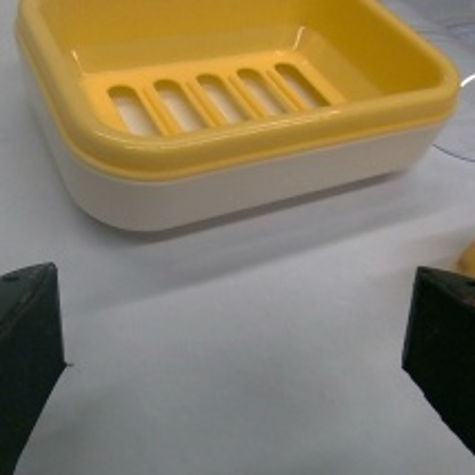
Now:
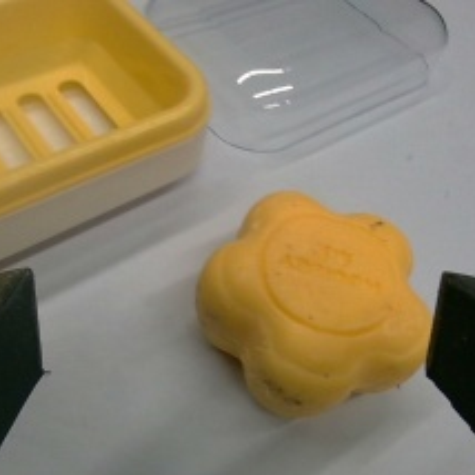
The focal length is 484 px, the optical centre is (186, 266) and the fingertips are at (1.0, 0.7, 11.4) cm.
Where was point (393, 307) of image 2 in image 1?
out of view
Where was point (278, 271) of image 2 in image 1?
out of view
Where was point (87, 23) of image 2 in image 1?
[309, 9]
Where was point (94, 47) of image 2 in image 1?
[311, 35]
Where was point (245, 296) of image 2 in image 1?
out of view
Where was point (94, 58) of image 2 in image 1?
[310, 46]
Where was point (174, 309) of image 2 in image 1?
[403, 296]
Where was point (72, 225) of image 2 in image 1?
[304, 191]
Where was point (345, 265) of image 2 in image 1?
out of view
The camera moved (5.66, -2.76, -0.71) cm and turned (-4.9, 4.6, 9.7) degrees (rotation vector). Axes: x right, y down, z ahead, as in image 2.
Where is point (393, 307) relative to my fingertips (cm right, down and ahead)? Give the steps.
In image 1: out of view, so can't triangulate
Estimated depth: about 12.3 cm
Right of the camera = (x - centre x) * depth / focal length = (393 - 186) * 12.3 / 484 = 5.3 cm
Down from the camera = (y - centre y) * depth / focal length = (307 - 266) * 12.3 / 484 = 1.0 cm
From the fingertips = (right, down, depth) - fingertips = (5.3, 1.0, 12.3) - (1.0, 0.7, 11.4) = (4.3, 0.3, 0.9) cm
Would closing now pinch that exact spot? maybe
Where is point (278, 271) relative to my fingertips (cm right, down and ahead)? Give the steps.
In image 1: out of view, so can't triangulate
Estimated depth: about 12.5 cm
Right of the camera = (x - centre x) * depth / focal length = (278 - 186) * 12.5 / 484 = 2.4 cm
Down from the camera = (y - centre y) * depth / focal length = (271 - 266) * 12.5 / 484 = 0.1 cm
From the fingertips = (right, down, depth) - fingertips = (2.4, 0.1, 12.5) - (1.0, 0.7, 11.4) = (1.4, -0.6, 1.1) cm
Would closing now pinch that exact spot? maybe
